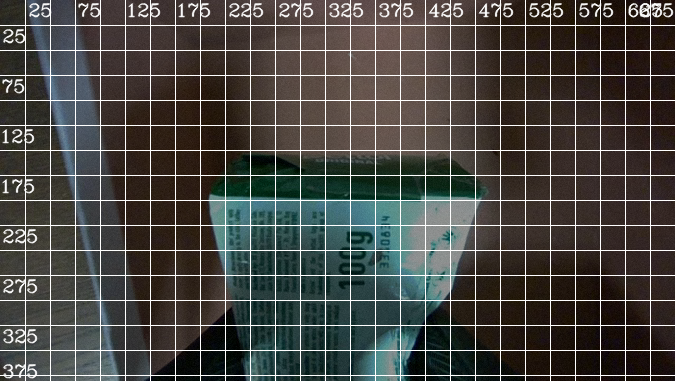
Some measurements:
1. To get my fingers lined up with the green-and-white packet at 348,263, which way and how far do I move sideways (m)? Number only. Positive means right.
0.003
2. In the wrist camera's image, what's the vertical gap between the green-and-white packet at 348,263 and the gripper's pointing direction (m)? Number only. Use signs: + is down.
-0.029
